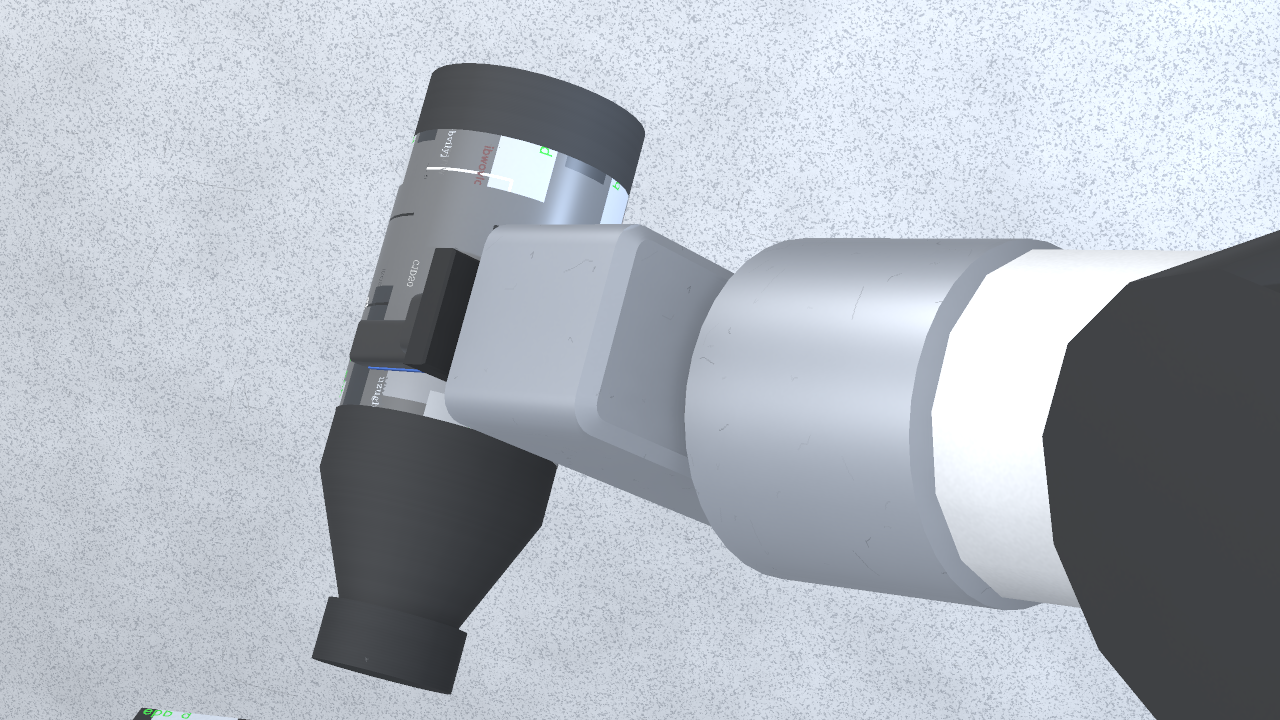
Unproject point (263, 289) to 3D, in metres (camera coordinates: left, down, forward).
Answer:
(0.177, -0.033, 1.093)

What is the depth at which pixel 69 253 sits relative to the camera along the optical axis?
1.120 meters

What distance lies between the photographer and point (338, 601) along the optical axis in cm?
47.9

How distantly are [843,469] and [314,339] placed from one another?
738 mm

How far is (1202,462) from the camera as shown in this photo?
0.323 metres

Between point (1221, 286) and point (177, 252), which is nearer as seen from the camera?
point (1221, 286)

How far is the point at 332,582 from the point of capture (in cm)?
115.3

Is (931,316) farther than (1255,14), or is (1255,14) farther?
(1255,14)

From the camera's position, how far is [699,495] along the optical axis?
16.14 inches

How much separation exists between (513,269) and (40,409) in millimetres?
798

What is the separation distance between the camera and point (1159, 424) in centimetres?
32.8

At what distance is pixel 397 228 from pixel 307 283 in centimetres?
60.3

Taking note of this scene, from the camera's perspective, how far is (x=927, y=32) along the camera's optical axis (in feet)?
3.088

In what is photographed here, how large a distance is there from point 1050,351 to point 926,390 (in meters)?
0.023

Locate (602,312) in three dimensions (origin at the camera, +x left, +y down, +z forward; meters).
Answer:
(0.006, -0.008, 0.399)

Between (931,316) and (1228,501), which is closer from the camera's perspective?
(1228,501)

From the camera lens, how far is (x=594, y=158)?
1.607 feet
